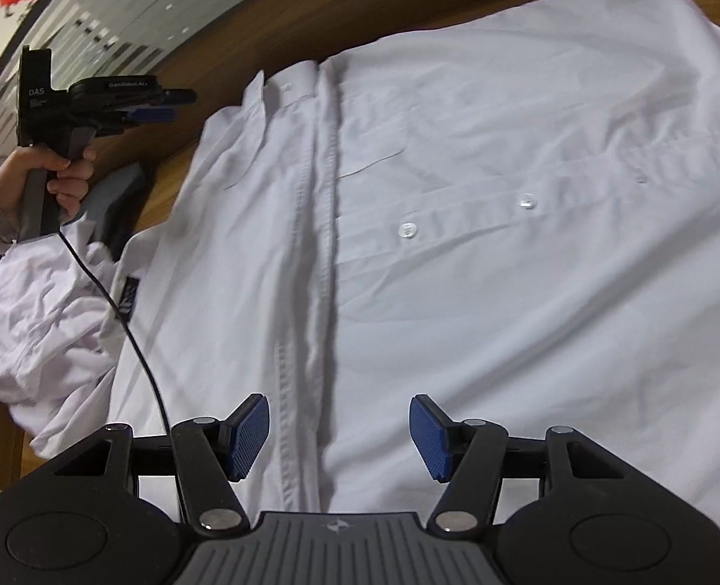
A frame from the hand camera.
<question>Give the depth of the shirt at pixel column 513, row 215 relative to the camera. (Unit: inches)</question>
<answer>9.3 inches</answer>
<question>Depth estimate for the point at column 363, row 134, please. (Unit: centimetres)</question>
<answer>33.3 centimetres</answer>
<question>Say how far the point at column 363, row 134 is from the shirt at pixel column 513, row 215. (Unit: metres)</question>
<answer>0.159 metres</answer>
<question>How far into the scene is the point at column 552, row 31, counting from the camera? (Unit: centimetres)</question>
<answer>27.9 centimetres</answer>
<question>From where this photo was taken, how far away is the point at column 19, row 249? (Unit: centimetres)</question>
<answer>47.0 centimetres</answer>
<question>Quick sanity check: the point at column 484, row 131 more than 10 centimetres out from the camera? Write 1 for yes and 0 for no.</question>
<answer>1</answer>
